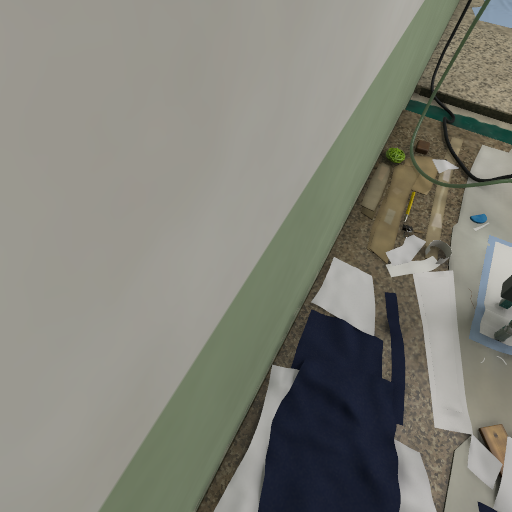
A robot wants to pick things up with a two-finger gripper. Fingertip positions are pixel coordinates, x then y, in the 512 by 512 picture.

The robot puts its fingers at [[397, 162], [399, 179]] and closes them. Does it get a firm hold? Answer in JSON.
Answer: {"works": false, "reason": "finger_hits_object"}

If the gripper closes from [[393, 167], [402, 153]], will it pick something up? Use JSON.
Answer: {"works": true}

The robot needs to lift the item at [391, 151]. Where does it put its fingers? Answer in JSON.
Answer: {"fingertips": [[381, 159], [406, 157]]}

